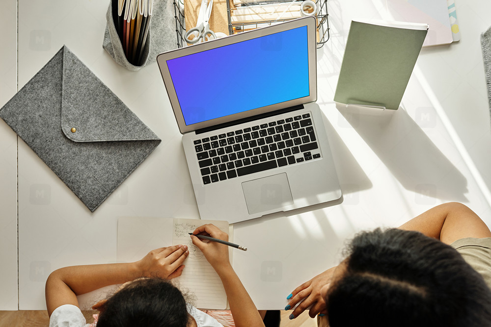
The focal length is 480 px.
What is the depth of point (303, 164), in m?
1.065
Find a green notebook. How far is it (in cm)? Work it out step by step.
Position in the image: (379, 62)
Opposite edges: (346, 104), (407, 23)
Size in pixels = √((407 − 346)² + (104 − 23)²) = 101 px
Real size ≈ 20.6 cm
Distance = focal length × real size ÷ size in pixels = 480 × 20.6 ÷ 101 = 97.9 cm
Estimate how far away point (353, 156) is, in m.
1.087
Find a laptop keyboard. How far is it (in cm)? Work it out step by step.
Position in the image: (257, 148)
Opposite edges: (198, 162), (315, 135)
Size in pixels = √((315 − 198)² + (162 − 135)²) = 120 px
Real size ≈ 26.9 cm
Distance = focal length × real size ÷ size in pixels = 480 × 26.9 ÷ 120 = 107.6 cm
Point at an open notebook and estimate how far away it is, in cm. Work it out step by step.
Position in the image: (171, 235)
Opposite edges: (120, 217), (226, 295)
Size in pixels = √((226 − 120)² + (295 − 217)²) = 132 px
Real size ≈ 29.2 cm
Distance = focal length × real size ÷ size in pixels = 480 × 29.2 ÷ 132 = 106.2 cm
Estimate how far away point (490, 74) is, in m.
1.088
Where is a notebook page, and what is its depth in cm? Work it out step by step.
Position in the image: (200, 266)
Opposite edges: (187, 219), (210, 308)
Size in pixels = √((210 − 187)² + (308 − 219)²) = 92 px
Real size ≈ 20.0 cm
Distance = focal length × real size ÷ size in pixels = 480 × 20.0 ÷ 92 = 104.3 cm
